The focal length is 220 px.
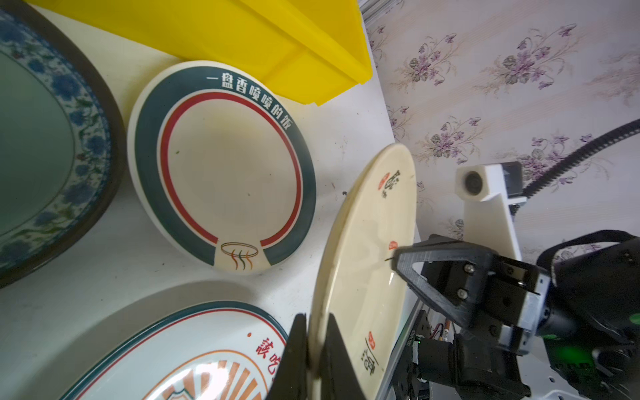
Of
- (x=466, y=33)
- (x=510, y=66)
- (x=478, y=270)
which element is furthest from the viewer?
(x=466, y=33)

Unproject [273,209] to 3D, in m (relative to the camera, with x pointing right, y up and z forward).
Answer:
(-0.044, -0.012, 0.233)

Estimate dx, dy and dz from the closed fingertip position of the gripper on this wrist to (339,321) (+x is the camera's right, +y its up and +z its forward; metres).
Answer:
(0.014, -0.014, 0.030)

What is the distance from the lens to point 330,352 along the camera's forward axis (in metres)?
0.070

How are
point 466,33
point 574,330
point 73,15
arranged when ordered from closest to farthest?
point 73,15, point 574,330, point 466,33

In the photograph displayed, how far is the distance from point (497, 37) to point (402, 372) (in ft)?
2.304

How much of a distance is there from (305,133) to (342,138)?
98 millimetres

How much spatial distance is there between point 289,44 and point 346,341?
0.219m

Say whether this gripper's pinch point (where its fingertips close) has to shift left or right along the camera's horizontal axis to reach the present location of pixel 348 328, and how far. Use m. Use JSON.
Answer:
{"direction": "right", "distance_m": 0.021}

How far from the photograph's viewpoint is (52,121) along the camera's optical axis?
125mm

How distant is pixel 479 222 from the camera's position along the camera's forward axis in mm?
219

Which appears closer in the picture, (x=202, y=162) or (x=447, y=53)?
(x=202, y=162)

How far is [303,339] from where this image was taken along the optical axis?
76 mm

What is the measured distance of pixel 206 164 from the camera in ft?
0.614

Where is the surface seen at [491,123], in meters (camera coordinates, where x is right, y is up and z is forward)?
(0.440, 0.173, 0.561)

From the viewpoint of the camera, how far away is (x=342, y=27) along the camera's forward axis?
0.285m

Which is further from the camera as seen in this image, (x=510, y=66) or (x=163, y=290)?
(x=510, y=66)

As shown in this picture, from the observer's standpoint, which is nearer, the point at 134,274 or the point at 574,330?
the point at 134,274

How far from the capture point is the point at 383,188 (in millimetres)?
142

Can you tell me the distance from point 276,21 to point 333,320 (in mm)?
186

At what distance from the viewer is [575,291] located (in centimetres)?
19.1

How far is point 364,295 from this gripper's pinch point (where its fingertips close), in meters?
0.070

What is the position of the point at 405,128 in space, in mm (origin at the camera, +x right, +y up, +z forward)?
(270, 195, 678)

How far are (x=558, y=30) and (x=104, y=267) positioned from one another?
31.99 inches

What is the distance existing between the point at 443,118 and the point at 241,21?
0.612 m

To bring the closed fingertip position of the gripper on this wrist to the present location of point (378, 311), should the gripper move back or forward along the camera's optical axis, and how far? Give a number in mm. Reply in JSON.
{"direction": "forward", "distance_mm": 79}

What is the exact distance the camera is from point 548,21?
47.9 centimetres
